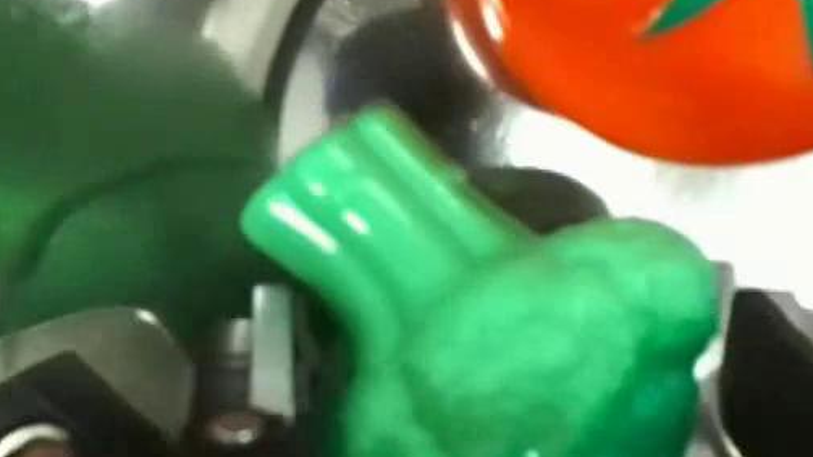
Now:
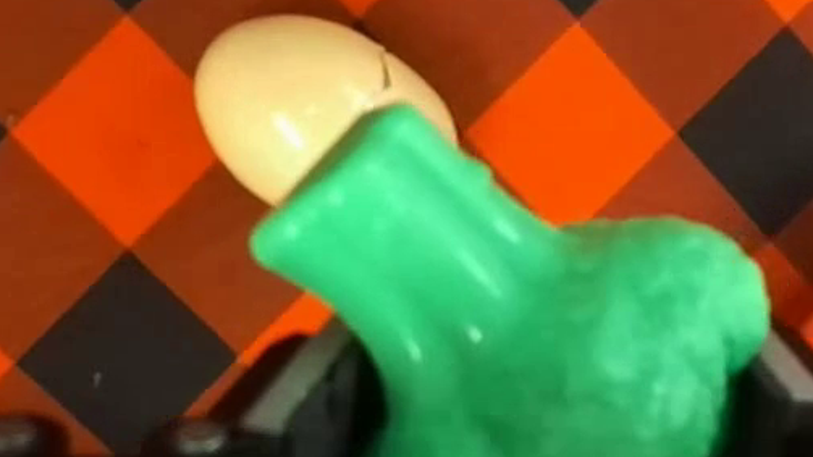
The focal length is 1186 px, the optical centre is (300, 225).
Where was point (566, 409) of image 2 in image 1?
moved
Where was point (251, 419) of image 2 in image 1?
on the gripper
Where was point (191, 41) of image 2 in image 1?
out of view
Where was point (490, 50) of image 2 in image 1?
out of view
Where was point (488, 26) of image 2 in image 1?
out of view
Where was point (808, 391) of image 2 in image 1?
on the gripper
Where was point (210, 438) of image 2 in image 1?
on the gripper
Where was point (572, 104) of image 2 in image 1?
out of view
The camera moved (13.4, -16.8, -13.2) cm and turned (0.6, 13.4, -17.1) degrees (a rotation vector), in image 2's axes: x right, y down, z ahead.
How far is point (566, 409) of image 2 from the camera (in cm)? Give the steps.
Same point in image 1: it moved, so can't triangulate
Depth by eye ≈ 13.3 cm
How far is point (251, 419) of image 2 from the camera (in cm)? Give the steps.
Same point in image 1: it moves with the camera, so can't triangulate
Depth by eye ≈ 12.6 cm
